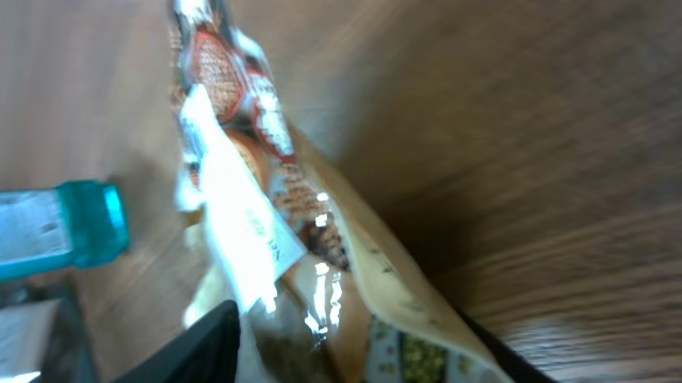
to get centred horizontally in the frame, the bottle needs to go right.
to line up with the gripper, the white label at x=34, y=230 should go in the frame to the right.
